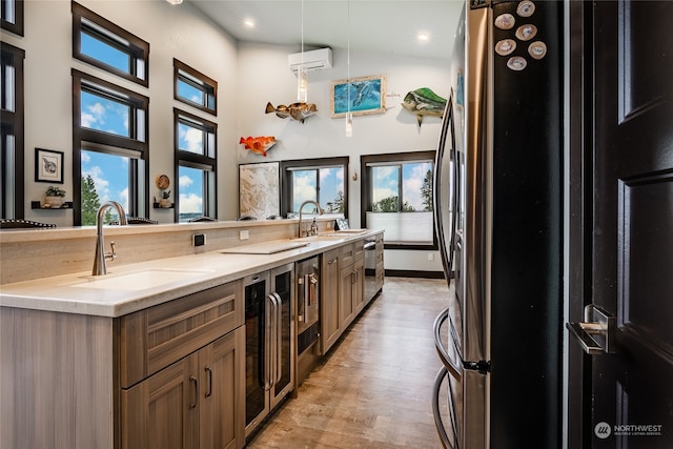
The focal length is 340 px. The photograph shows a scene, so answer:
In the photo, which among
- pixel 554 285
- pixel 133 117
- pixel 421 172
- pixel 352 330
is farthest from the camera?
pixel 421 172

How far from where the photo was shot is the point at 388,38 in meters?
5.72

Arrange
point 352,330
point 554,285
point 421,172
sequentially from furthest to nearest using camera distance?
point 421,172, point 352,330, point 554,285

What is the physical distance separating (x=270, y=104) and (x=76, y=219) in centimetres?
390

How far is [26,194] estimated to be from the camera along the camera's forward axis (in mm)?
3707

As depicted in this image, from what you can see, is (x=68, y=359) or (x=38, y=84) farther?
(x=38, y=84)

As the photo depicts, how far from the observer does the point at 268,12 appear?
5746 mm

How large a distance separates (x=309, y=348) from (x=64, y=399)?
160 centimetres

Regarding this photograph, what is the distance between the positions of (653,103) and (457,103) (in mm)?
619

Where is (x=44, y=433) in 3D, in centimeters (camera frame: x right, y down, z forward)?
(-93, 67, 107)

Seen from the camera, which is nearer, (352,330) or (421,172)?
(352,330)

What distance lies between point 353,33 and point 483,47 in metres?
5.59

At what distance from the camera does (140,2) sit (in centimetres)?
501

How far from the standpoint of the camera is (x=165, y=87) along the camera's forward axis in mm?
5484

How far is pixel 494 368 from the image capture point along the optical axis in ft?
3.33

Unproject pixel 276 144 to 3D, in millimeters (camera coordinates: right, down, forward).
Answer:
(-1289, -1703, 7160)

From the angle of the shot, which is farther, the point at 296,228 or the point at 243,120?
the point at 243,120

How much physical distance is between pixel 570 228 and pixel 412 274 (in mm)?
5583

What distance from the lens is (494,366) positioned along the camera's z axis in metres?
1.02

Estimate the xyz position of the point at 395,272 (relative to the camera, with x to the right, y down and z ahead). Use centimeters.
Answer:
(114, 93, 646)

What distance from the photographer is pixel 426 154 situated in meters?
6.16

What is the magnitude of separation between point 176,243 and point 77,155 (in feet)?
10.7

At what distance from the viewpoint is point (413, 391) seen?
2.25 m
